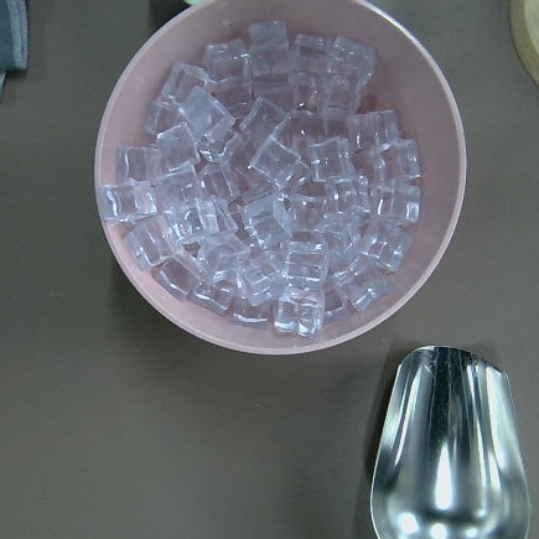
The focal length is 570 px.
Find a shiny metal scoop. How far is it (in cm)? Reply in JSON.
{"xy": [450, 490], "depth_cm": 36.9}
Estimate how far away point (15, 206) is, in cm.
42.2
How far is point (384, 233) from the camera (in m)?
0.34
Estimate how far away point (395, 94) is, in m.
0.34
